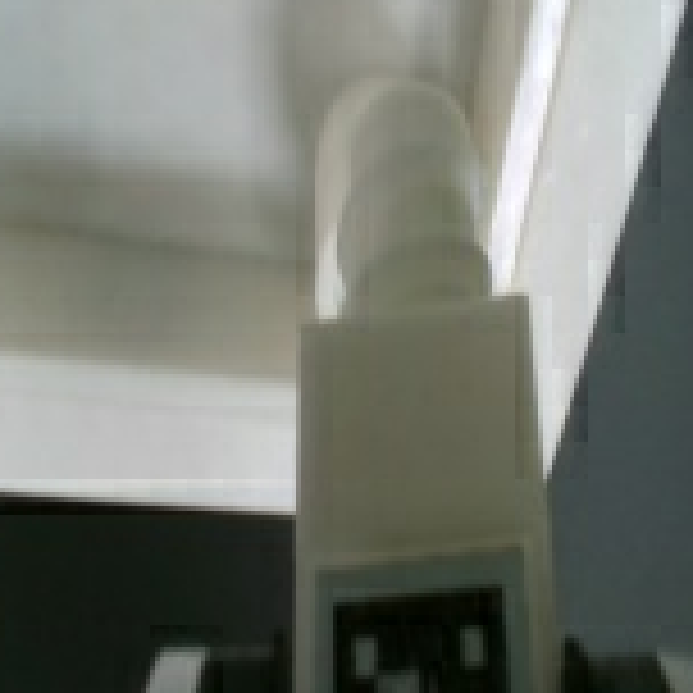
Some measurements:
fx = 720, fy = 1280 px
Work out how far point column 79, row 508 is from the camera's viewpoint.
0.224 metres
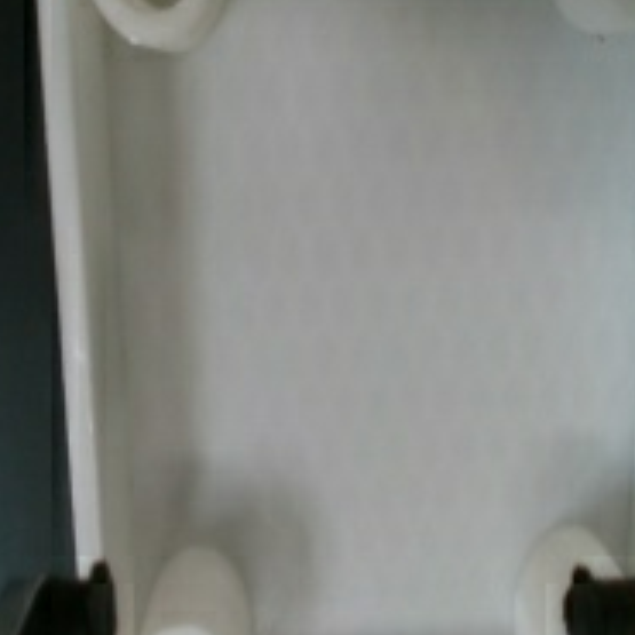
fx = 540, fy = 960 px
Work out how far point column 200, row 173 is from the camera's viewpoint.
0.152 metres
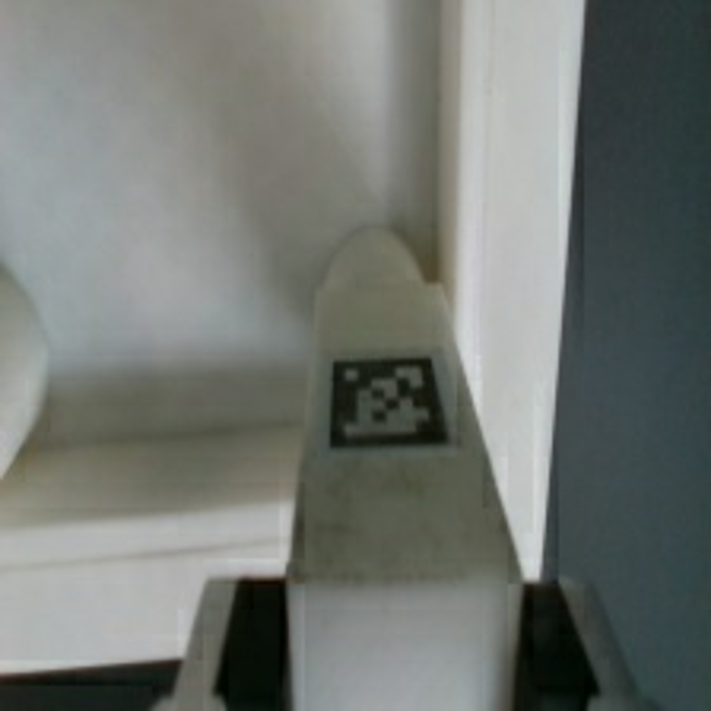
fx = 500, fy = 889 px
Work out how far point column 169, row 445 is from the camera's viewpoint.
0.155 metres
